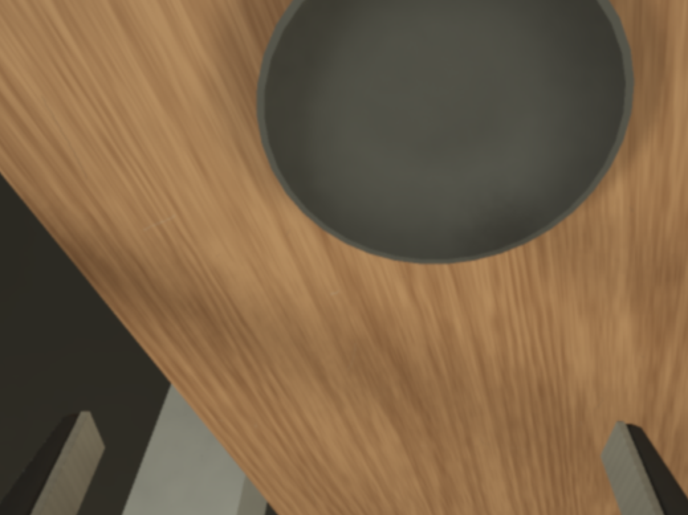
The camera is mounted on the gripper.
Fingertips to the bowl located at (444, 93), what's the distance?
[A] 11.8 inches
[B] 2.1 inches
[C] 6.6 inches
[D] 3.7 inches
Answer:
C
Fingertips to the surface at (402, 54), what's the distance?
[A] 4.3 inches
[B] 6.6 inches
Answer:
B
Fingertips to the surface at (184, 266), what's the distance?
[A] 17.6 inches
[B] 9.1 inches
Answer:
B
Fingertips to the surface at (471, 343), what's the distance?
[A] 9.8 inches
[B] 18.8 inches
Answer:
A
